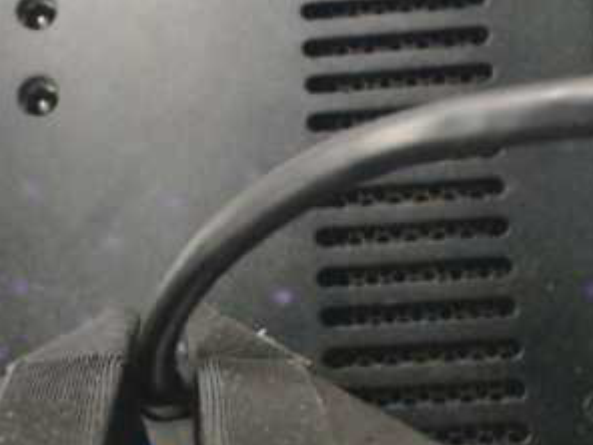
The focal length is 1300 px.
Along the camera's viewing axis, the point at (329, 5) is 21.2 centimeters out.
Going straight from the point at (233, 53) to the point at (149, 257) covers 3.6 centimeters.
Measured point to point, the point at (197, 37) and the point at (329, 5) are 2.2 centimeters apart.
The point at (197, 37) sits 20.9 centimeters from the camera.
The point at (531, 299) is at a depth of 19.8 centimeters.
